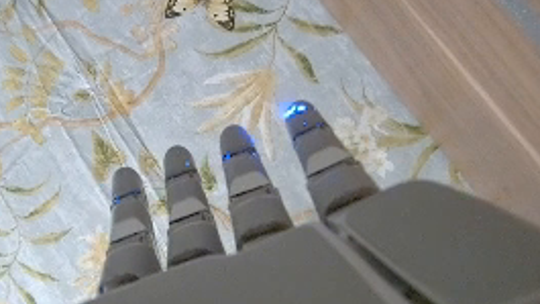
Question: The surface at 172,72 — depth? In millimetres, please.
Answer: 523 millimetres.

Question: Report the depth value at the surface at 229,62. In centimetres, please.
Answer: 52.7 centimetres.

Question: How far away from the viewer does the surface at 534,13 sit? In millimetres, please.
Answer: 263 millimetres.

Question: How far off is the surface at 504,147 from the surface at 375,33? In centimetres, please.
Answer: 13.4 centimetres.

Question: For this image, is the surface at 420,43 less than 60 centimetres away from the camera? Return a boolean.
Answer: True

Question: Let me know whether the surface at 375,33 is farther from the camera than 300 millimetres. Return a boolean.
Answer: True

